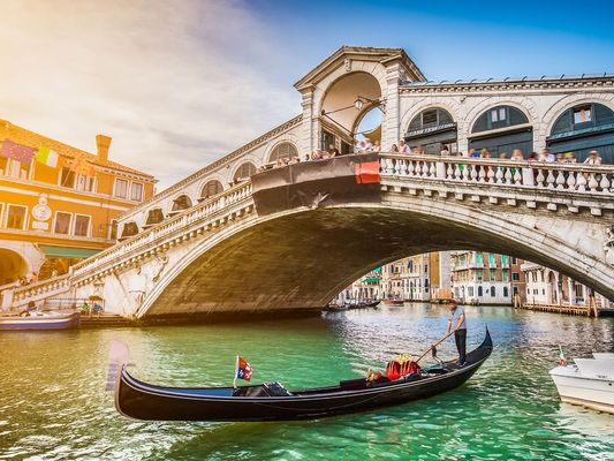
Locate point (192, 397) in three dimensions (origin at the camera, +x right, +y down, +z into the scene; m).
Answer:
(-1.34, 1.96, 4.84)

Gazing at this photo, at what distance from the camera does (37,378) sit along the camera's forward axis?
28.5 ft

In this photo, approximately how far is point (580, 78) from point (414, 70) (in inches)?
252

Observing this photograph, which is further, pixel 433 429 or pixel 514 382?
pixel 514 382

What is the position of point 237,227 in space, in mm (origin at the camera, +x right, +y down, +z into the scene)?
(-2679, -116, 15949)

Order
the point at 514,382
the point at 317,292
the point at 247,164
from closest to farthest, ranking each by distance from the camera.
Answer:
the point at 514,382, the point at 247,164, the point at 317,292

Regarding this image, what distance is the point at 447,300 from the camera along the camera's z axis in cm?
5573

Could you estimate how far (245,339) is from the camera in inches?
609

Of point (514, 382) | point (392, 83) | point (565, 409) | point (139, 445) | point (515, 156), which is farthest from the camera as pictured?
point (392, 83)

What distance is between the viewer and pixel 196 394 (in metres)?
4.94

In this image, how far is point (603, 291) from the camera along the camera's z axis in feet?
36.2

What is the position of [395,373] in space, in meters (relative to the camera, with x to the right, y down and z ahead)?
(1.51, 2.42, 6.70)

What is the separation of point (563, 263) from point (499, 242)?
3716mm

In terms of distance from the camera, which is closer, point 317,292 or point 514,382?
point 514,382

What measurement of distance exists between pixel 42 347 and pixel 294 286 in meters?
14.4

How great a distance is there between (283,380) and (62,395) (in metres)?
4.05

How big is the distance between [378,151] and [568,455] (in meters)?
9.58

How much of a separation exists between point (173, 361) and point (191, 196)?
14.3 m

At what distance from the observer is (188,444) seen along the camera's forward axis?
5.21m

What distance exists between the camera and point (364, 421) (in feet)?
19.3

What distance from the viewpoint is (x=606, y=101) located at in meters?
11.3

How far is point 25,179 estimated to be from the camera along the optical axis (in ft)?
77.9

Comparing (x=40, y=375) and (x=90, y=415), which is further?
(x=40, y=375)
